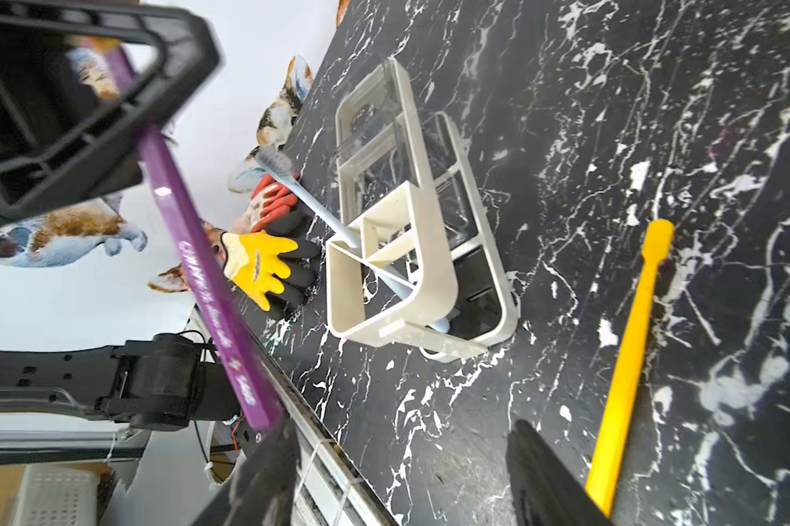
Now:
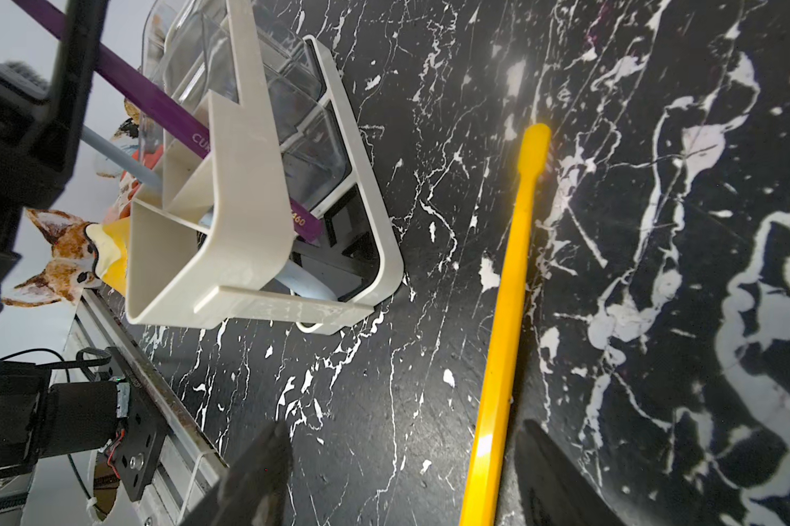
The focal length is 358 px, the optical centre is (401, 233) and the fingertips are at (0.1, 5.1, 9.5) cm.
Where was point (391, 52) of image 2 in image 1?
[518, 132]
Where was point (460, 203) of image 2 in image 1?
[581, 270]
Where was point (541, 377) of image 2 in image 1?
[653, 425]
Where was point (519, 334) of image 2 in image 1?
[636, 387]
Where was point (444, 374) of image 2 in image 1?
[561, 409]
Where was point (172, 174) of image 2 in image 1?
[367, 233]
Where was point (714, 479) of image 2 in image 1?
out of view
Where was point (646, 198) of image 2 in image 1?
[758, 294]
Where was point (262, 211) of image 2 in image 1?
[441, 273]
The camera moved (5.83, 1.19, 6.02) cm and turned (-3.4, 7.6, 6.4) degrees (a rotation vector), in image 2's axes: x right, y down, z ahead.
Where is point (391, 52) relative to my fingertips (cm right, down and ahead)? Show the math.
Match in image 1: (518, 132)
Lens distortion: small
Corrected for the turn = (518, 132) rotated by (3.4, -7.6, -6.4) degrees = (456, 103)
Shift in x = 456 - 391 = 65 px
Pixels from centre = 456 - 401 = 55 px
Depth = (focal length · move right - pixels from centre · move ahead) / shift = (358 · 5.83 - 55 · 6.02) / 65 = (2087.14 - 331.1) / 65 = 1756.04 / 65 = 27.0 cm
Right of the camera ≈ -0.8 cm
Down from the camera ≈ -12.8 cm
From the fingertips = (right, down, depth) - fingertips = (-0.8, -12.8, 27.0) - (0.1, 5.1, 9.5) = (-0.9, -17.9, 17.5) cm
Between the fingers? no
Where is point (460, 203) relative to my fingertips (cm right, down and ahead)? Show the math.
Match in image 1: (581, 270)
Lens distortion: small
Corrected for the turn = (581, 270) rotated by (3.4, -7.6, -6.4) degrees = (526, 231)
Shift in x = 526 - 460 = 66 px
Pixels from centre = 526 - 401 = 125 px
Depth = (focal length · move right - pixels from centre · move ahead) / shift = (358 · 5.83 - 125 · 6.02) / 66 = (2087.14 - 752.5) / 66 = 1334.64 / 66 = 20.2 cm
Right of the camera = (x - centre x) · depth / focal length = (460 - 401) · 20.2 / 358 = 3.3 cm
Down from the camera = (y - centre y) · depth / focal length = (203 - 233) · 20.2 / 358 = -1.7 cm
From the fingertips = (right, down, depth) - fingertips = (3.3, -1.7, 20.2) - (0.1, 5.1, 9.5) = (3.2, -6.8, 10.7) cm
Between the fingers? no
